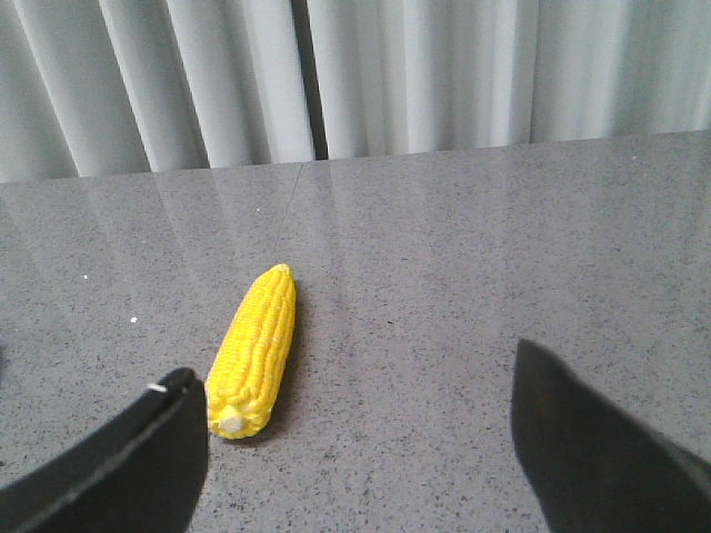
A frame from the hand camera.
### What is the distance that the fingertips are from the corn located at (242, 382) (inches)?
9.8

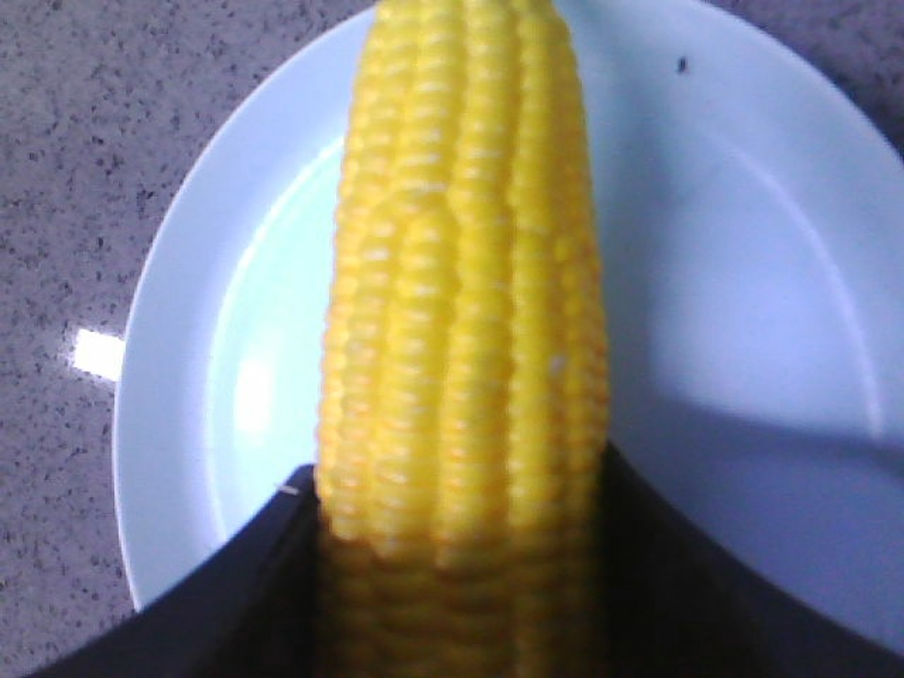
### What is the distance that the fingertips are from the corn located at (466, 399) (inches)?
1.2

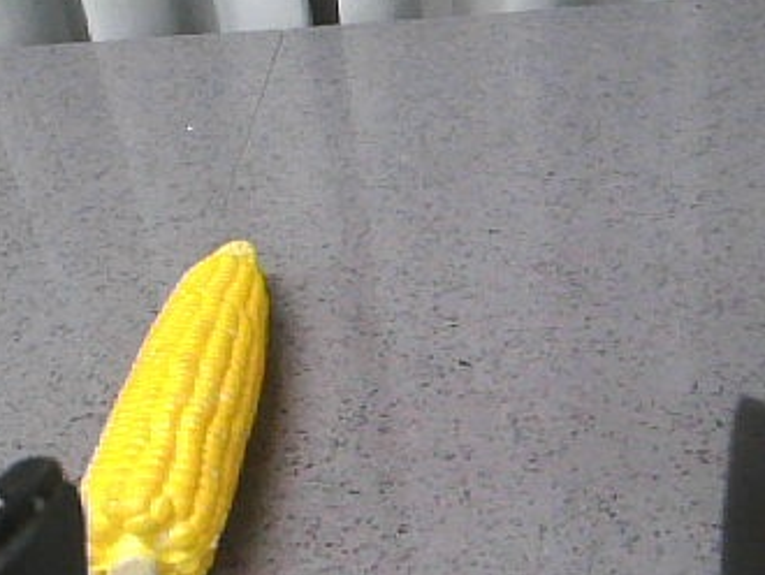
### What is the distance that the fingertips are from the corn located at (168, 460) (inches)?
10.1

